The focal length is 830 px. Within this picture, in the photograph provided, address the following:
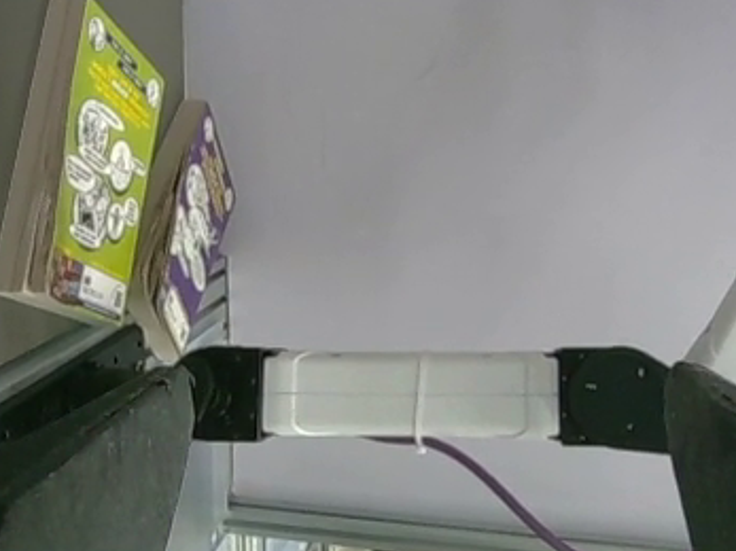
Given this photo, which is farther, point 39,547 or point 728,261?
point 728,261

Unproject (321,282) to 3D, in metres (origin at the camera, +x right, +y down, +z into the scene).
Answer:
(-0.048, 0.008, 0.876)

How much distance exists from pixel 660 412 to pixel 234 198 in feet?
1.68

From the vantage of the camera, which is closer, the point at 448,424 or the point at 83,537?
the point at 83,537

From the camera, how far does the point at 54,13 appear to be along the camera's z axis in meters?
0.54

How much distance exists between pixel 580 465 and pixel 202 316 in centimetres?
42.0

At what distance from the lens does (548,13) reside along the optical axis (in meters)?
0.77

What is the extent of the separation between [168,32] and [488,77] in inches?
11.67

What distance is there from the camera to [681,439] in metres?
0.13

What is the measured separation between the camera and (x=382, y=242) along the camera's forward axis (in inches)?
33.49

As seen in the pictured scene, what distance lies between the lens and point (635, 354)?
0.50 m

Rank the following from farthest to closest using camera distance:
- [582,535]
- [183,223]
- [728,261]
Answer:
[582,535], [728,261], [183,223]

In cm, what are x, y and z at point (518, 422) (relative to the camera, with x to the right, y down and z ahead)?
(9.4, 9.2, 51.4)

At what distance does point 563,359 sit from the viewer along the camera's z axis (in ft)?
1.69

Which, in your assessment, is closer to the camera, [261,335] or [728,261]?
[728,261]

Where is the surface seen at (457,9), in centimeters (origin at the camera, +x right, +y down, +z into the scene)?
(8.5, -25.4, 78.5)

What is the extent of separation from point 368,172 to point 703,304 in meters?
0.36

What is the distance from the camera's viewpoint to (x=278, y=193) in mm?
861

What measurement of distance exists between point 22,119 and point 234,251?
376 mm

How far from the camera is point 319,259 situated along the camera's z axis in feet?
2.85

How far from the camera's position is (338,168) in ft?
2.76

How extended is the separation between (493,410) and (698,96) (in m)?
0.42

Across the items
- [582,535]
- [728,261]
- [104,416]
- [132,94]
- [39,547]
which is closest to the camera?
[39,547]
